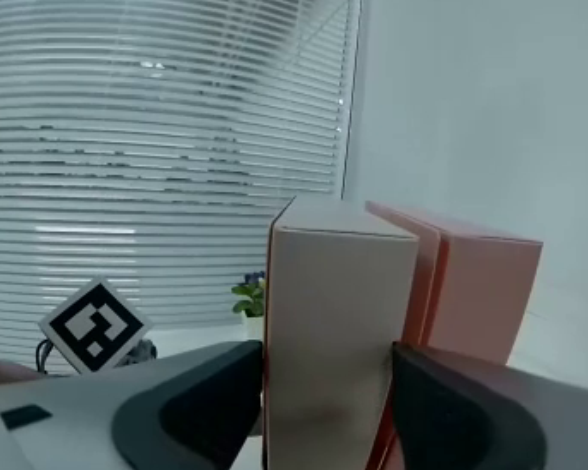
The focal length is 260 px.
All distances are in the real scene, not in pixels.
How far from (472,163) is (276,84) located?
534 millimetres

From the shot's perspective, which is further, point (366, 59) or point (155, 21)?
point (366, 59)

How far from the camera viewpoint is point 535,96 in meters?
0.38

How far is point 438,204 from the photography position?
2.215 feet

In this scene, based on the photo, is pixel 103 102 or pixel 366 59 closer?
pixel 103 102

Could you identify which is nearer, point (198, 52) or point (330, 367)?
point (330, 367)

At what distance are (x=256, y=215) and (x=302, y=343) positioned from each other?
20.91 inches

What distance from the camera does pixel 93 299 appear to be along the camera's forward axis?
180mm

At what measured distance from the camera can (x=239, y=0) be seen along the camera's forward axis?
46.2 cm

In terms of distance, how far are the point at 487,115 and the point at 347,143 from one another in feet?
1.23

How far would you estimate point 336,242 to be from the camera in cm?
7.7

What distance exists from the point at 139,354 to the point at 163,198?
0.40m

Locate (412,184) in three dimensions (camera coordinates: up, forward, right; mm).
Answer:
(150, 715, 352)

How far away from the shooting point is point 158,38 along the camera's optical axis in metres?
0.43

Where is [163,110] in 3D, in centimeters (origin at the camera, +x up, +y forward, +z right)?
(25.0, 48.0, -27.4)

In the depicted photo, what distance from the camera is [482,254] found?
3.60 inches

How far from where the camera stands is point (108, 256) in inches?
19.86
